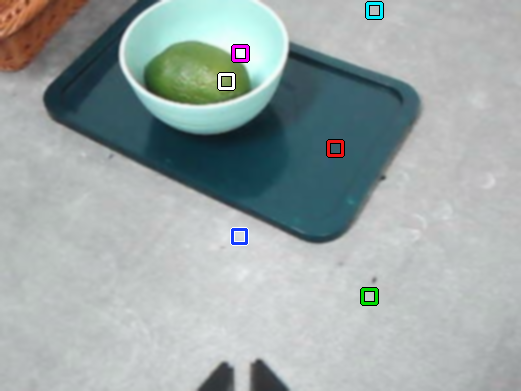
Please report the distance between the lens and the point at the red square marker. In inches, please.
Around 17.5 inches.

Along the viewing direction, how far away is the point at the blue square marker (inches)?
Somewhere near 15.9 inches.

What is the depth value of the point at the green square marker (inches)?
About 14.9 inches from the camera.

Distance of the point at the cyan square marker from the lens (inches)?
I'd estimate 21.2 inches.

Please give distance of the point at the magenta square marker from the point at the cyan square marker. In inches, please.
Just about 5.7 inches.

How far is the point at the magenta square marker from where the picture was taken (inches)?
Somewhere near 18.4 inches.

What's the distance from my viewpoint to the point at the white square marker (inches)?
16.7 inches.

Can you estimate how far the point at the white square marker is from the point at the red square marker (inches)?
Roughly 3.7 inches.

